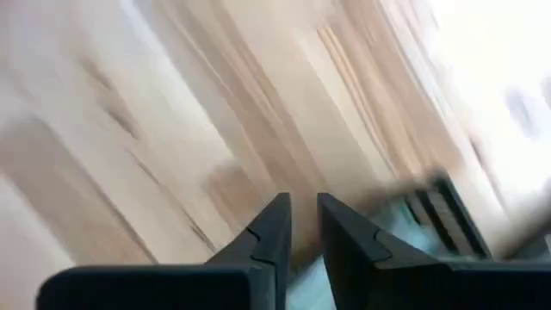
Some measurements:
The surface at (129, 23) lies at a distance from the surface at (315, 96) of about fourteen centimetres.
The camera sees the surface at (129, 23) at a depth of nineteen centimetres.
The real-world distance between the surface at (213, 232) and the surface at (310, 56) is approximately fifteen centimetres.
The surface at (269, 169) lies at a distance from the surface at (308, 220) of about five centimetres.
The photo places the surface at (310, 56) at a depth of twenty-one centimetres.
